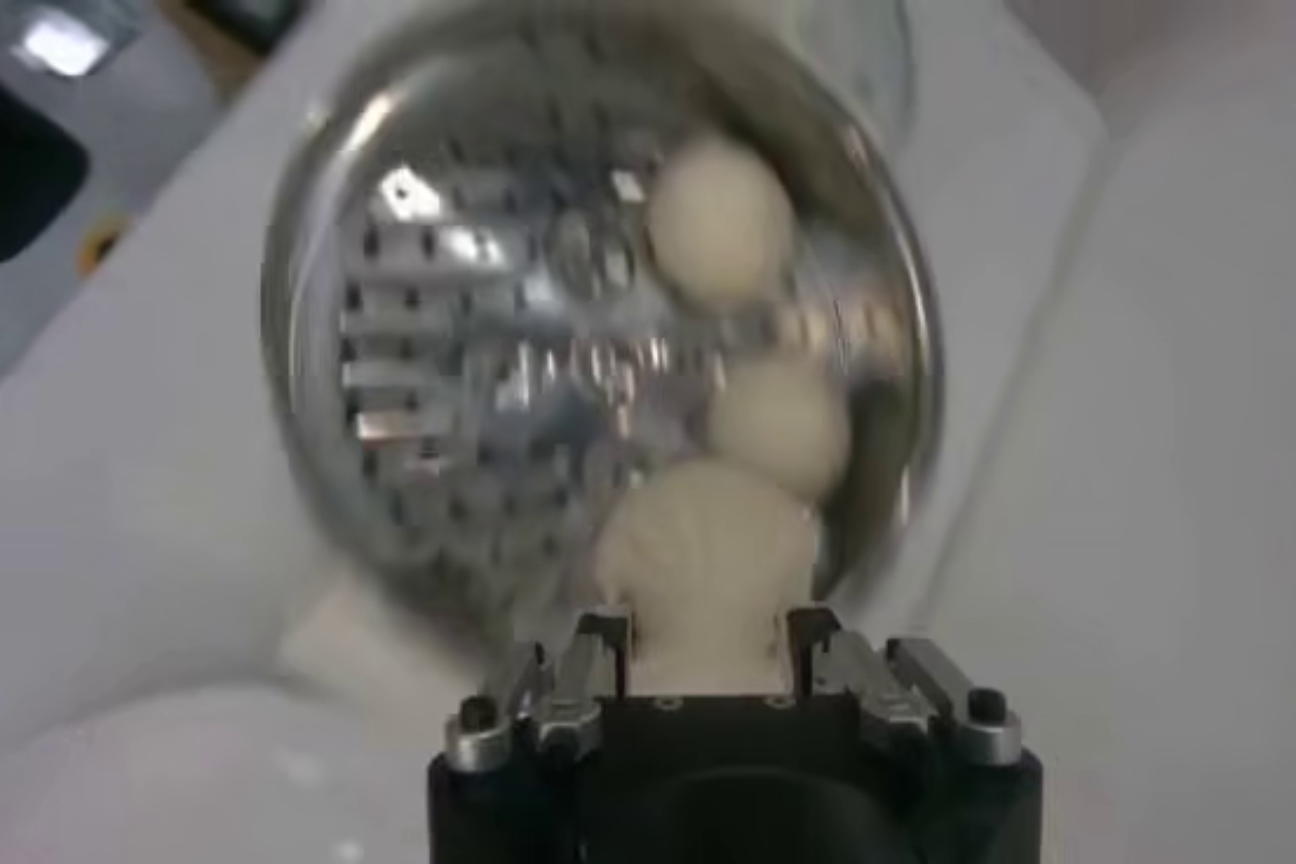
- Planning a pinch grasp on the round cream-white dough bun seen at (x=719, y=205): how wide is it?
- 7 centimeters
